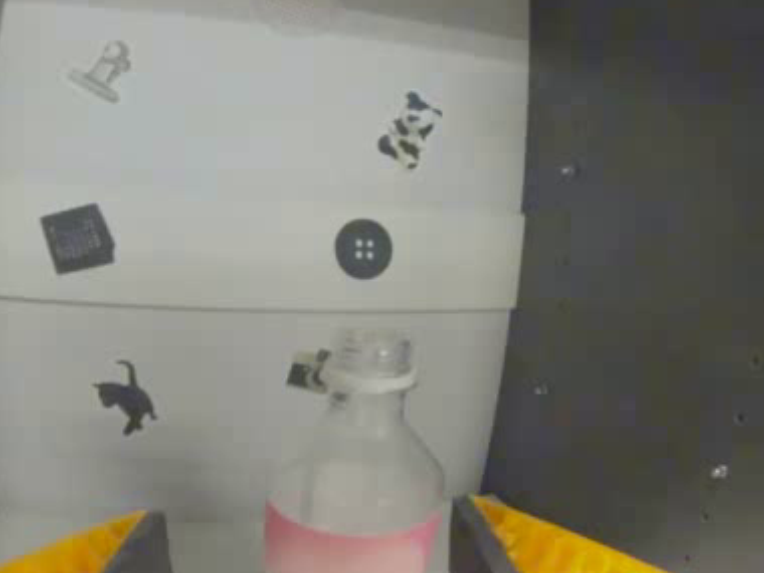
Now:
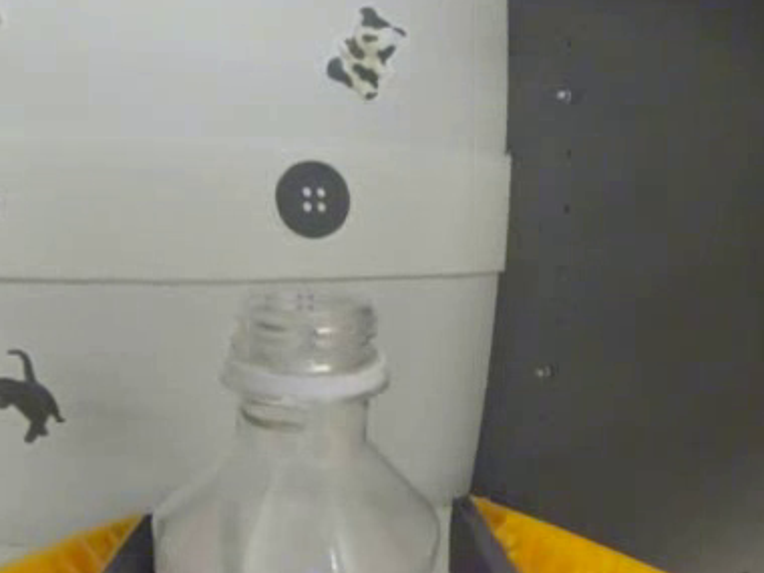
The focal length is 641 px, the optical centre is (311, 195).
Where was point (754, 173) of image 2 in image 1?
[703, 244]
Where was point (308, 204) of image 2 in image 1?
[360, 252]
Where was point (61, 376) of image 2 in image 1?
[156, 383]
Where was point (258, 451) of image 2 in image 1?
[340, 422]
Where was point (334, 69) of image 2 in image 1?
[384, 144]
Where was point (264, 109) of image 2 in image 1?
[327, 176]
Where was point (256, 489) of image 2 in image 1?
[337, 444]
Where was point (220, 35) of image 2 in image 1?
[294, 115]
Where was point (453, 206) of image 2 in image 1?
[475, 253]
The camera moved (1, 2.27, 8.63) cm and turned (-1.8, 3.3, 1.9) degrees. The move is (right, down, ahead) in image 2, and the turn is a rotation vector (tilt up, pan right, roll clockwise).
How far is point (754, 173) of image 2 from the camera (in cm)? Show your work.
In image 1: (703, 244)
Lens distortion: too large to triangulate
Estimated depth ~ 20.8 cm
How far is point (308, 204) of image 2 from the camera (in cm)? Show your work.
In image 1: (360, 252)
Lens distortion: too large to triangulate
Estimated depth ~ 32.8 cm
